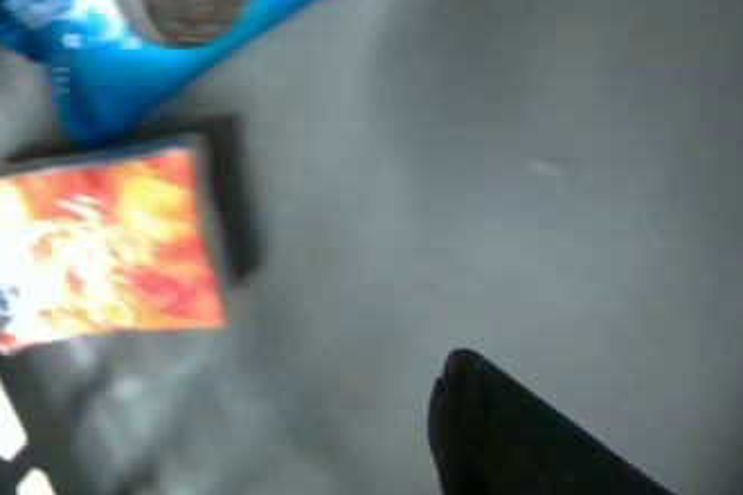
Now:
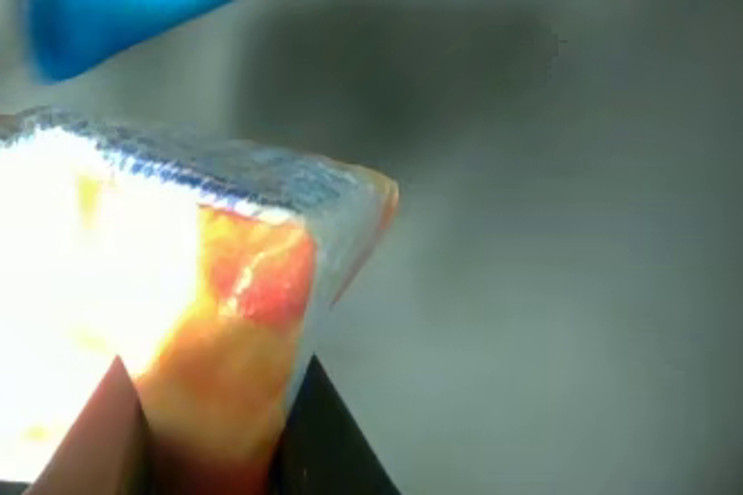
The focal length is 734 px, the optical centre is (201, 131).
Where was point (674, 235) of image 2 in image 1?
[672, 203]
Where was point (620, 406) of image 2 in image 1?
[648, 367]
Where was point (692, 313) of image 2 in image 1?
[702, 273]
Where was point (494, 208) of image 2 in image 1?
[499, 201]
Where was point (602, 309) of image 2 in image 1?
[616, 280]
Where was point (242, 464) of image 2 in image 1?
moved
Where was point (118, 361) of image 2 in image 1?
moved
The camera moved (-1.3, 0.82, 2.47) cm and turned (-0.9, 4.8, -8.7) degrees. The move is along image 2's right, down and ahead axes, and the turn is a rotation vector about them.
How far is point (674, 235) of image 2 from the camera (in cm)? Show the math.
Same point in image 1: (672, 203)
Lens distortion: small
Without the rotation = (672, 203) rotated by (0.9, -4.8, 8.7) degrees = (574, 251)
Parallax in x = 574 - 674 = -100 px
Pixels from centre = 574 - 201 = 373 px
Depth = (focal length × move right - pixels from centre × move ahead) / parallax = (734 × (-1.3) - 373 × 2.47) / (-100) = (-954.2 - 921.31) / (-100) = -1875.51 / (-100) = 18.8 cm
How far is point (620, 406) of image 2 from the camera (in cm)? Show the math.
Same point in image 1: (648, 367)
Lens distortion: small
Without the rotation = (648, 367) rotated by (0.9, -4.8, 8.7) degrees = (529, 402)
Parallax in x = 529 - 620 = -91 px
Pixels from centre = 529 - 201 = 328 px
Depth = (focal length × move right - pixels from centre × move ahead) / parallax = (734 × (-1.3) - 328 × 2.47) / (-91) = (-954.2 - 810.16) / (-91) = -1764.36 / (-91) = 19.4 cm
